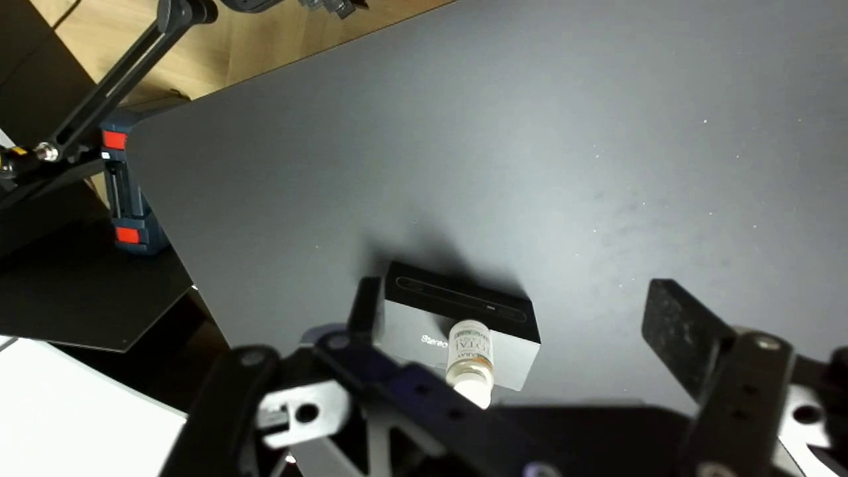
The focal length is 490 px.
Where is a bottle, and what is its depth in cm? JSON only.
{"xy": [470, 351], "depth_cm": 50.5}
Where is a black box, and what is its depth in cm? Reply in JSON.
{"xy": [460, 298], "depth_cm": 61.6}
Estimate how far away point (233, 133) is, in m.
0.61
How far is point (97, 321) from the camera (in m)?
1.04
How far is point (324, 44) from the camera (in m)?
1.31
